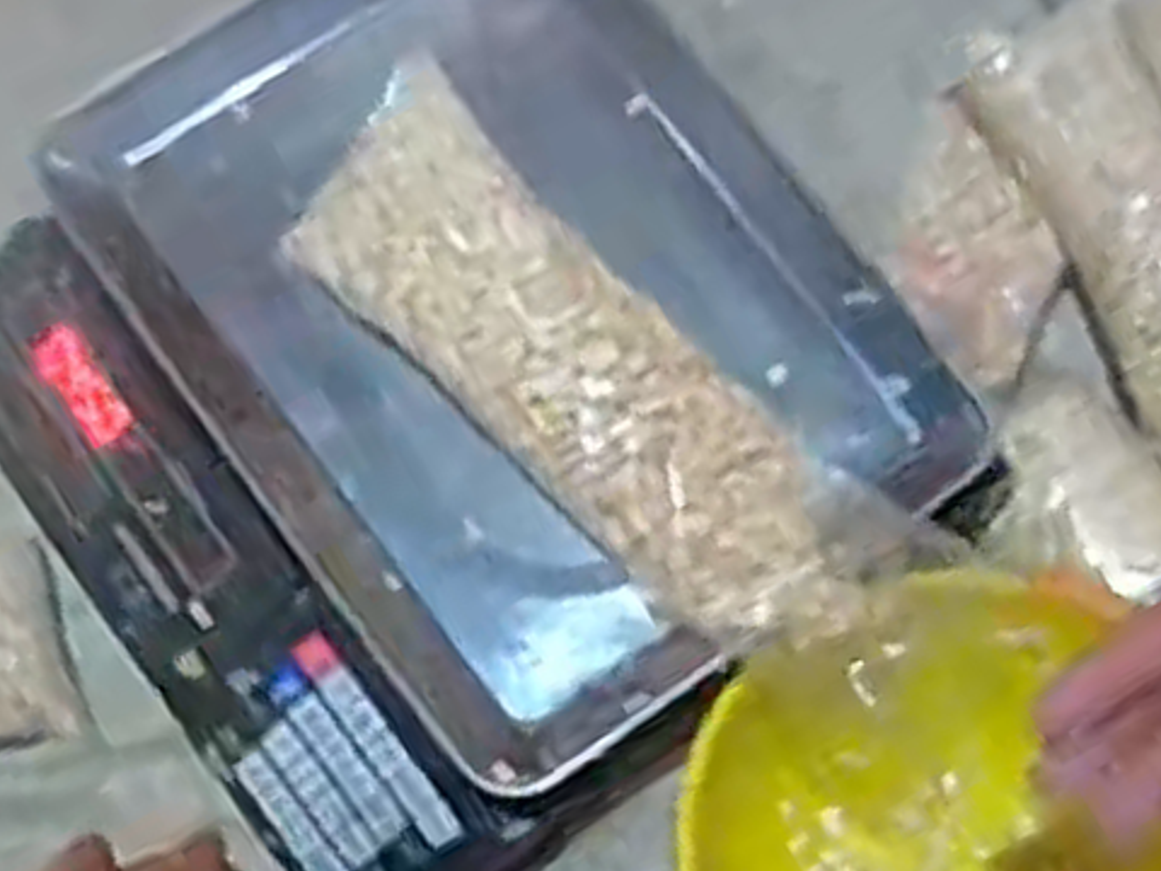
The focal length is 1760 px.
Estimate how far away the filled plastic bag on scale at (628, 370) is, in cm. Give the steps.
Opposite edges: (349, 143), (841, 614)
Real size ≈ 24.9 cm
Apparent size = √((841 − 349)² + (614 − 143)²) = 681 px
Distance = focal length × real size ÷ apparent size = 1760 × 24.9 ÷ 681 = 64.4 cm
